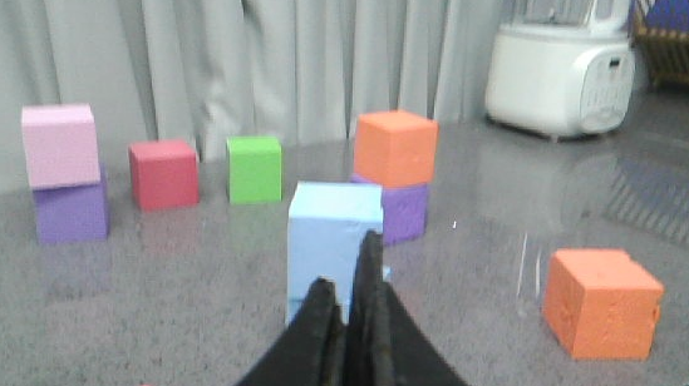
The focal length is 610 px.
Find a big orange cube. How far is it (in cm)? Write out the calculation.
Location: (603, 297)
Edge pixels: (544, 304), (659, 304)
Size in pixels = 659 - 544 = 115 px
Physical size ~ 8.6 cm
Distance = focal length * physical size / size in pixels = 610 * 8.6 / 115 = 45.6 cm
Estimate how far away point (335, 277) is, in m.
0.402
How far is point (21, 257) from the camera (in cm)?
56.9
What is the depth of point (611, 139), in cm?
106.4
